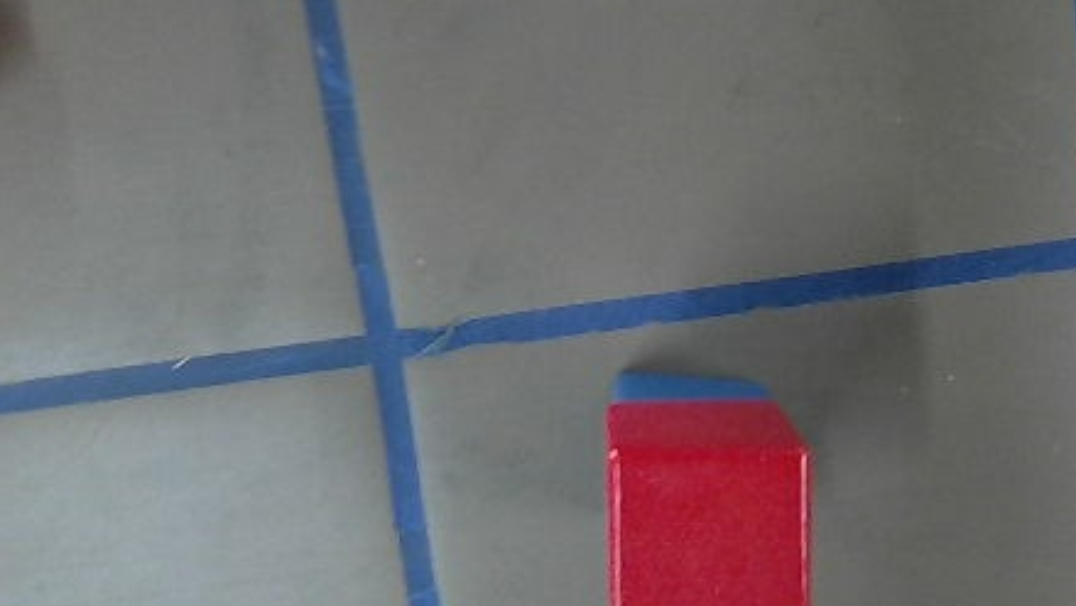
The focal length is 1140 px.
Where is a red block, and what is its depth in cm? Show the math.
Pixel: (707, 477)
Opposite edges: (611, 517), (807, 517)
Size in the image = 807 - 611 = 196 px
Actual size ≈ 4.8 cm
Distance from the camera = focal length × actual size / size in the image = 1140 × 4.8 / 196 = 27.9 cm
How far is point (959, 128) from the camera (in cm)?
36.2
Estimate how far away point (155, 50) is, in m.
0.350
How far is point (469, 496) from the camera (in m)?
0.374
